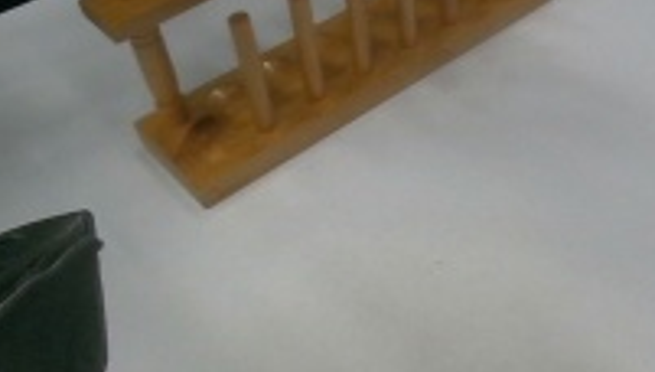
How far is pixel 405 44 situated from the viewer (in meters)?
0.370

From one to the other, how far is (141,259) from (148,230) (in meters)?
0.018

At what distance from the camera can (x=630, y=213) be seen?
285 millimetres

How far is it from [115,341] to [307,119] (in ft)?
0.435

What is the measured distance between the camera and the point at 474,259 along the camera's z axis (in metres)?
0.282

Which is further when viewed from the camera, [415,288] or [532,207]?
[532,207]

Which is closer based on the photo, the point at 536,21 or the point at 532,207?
the point at 532,207

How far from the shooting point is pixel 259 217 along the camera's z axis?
1.045 feet

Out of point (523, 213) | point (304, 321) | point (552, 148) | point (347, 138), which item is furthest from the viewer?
point (347, 138)

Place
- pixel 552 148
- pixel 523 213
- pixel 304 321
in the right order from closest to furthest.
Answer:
pixel 304 321
pixel 523 213
pixel 552 148

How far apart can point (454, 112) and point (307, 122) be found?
7.3 cm

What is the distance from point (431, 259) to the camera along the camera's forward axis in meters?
0.285

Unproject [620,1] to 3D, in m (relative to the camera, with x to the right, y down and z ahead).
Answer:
(0.169, -0.106, 0.399)

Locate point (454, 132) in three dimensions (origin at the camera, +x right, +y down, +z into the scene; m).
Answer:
(0.062, -0.026, 0.340)

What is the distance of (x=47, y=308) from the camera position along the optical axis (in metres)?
0.075

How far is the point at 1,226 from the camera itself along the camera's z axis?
0.341 m

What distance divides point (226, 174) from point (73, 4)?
24.8 cm

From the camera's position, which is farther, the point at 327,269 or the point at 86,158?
the point at 86,158

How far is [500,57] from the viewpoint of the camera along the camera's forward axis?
0.377 meters

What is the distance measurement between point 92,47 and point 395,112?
0.210 metres

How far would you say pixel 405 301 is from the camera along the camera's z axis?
0.893ft

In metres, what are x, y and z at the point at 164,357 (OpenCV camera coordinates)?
(-0.061, 0.065, 0.271)

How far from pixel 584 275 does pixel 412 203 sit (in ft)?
0.261
